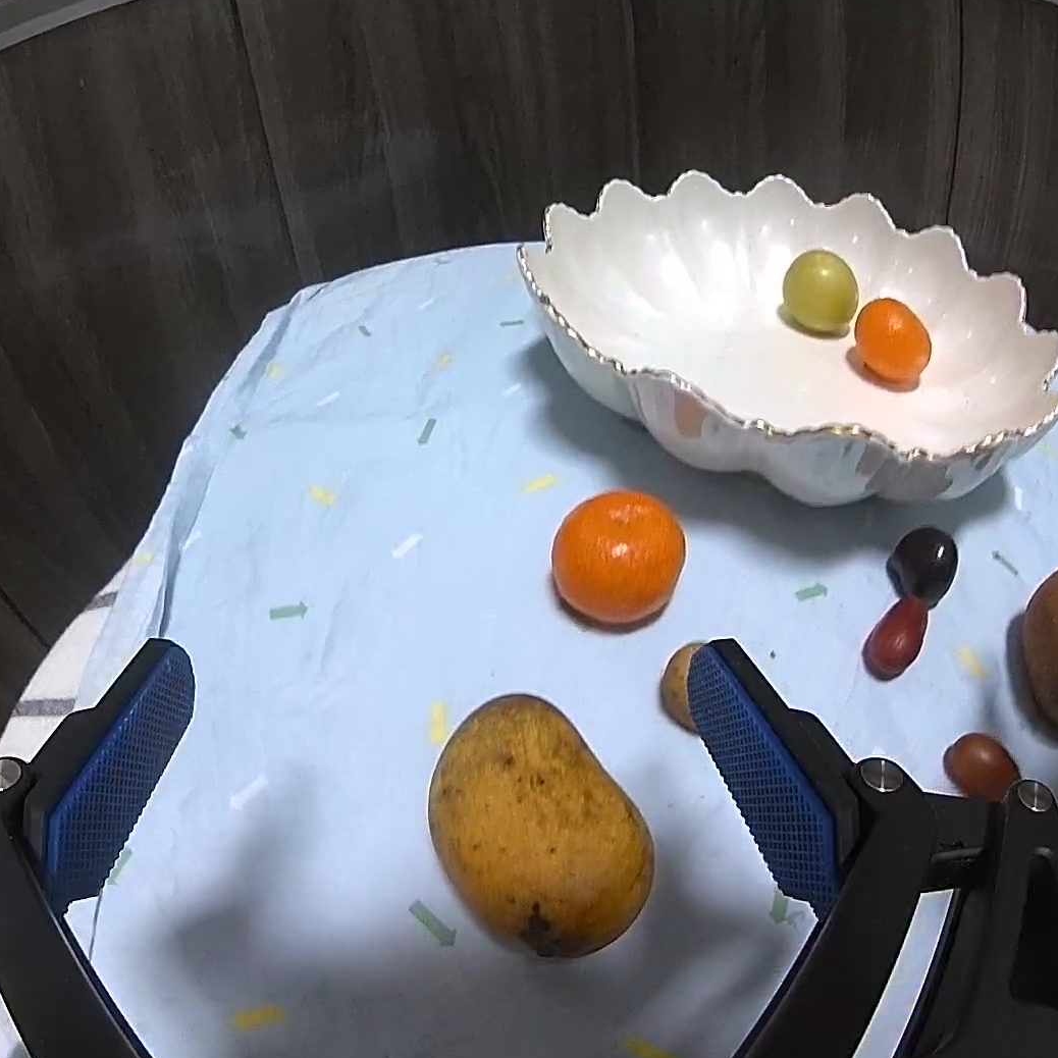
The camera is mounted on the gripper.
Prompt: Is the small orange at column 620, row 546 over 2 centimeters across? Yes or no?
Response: Yes

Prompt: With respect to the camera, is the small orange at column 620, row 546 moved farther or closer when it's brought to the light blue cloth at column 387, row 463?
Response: Farther

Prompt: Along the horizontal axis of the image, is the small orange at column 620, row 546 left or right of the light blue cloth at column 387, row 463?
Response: Right

